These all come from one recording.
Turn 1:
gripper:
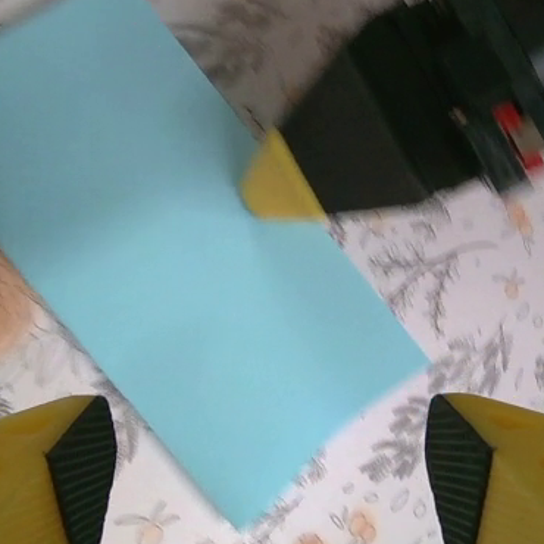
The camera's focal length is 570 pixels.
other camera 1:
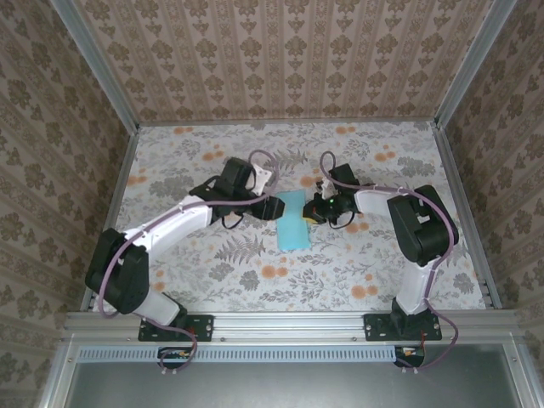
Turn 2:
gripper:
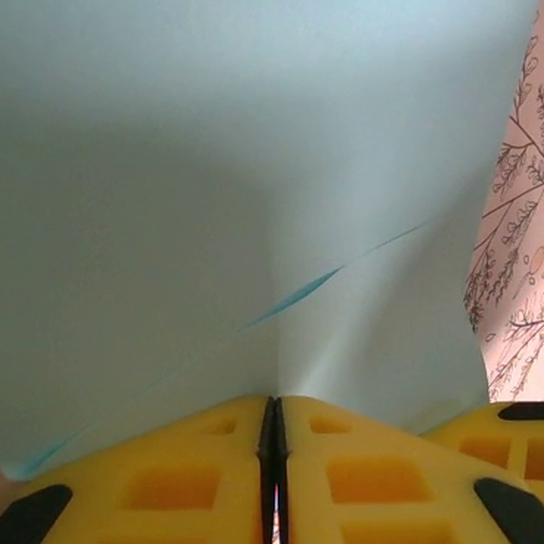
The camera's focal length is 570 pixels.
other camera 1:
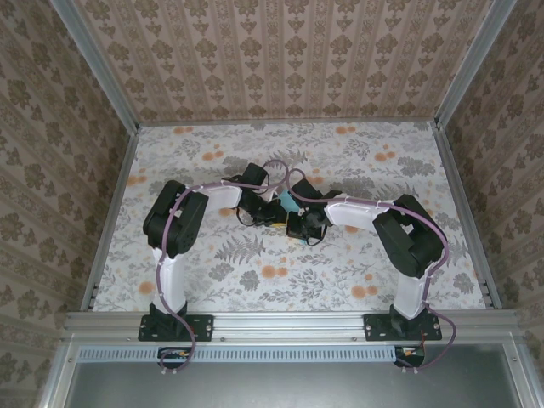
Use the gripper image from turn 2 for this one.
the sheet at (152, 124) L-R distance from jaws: left: 13 mm
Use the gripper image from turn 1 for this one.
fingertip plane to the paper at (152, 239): 127 mm
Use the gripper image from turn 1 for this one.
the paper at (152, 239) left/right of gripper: left
